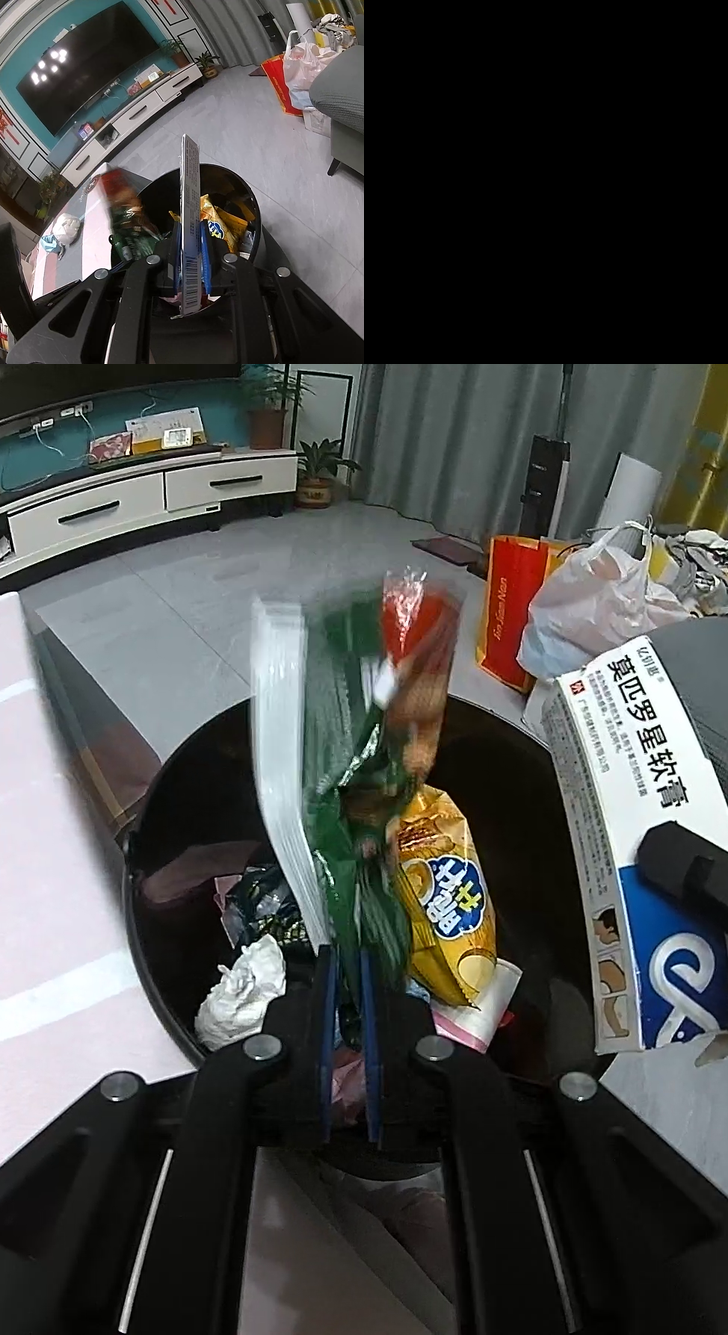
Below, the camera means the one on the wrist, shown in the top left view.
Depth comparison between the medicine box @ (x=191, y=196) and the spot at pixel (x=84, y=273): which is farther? The spot at pixel (x=84, y=273).
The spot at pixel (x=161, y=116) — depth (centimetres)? 189.0 centimetres.
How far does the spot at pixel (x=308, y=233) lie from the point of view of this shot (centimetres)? 43.6 centimetres.
